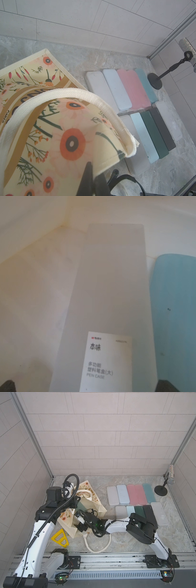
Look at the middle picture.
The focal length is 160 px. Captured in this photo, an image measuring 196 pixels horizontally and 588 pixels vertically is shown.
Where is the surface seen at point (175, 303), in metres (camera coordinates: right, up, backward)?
(0.080, -0.010, -0.174)

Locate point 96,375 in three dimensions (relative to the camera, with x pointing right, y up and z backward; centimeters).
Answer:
(-0.1, -5.1, -10.8)

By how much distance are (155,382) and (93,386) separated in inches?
1.67

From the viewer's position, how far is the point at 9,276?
194 millimetres

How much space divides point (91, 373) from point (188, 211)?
0.646ft

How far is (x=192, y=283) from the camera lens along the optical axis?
0.628 ft

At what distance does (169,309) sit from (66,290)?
11.6cm

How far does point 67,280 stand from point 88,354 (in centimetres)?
10.8

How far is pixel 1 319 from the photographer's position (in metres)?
0.162

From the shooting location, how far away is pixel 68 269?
0.695 ft

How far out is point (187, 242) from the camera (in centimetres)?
21.5

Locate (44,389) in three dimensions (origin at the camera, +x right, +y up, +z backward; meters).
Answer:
(-0.047, -0.077, -0.134)

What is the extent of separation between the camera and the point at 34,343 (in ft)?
0.506

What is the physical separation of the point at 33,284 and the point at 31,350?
76mm

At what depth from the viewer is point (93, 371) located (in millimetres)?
109

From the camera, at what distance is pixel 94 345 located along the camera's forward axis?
11.9cm

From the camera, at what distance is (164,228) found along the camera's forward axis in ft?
0.702
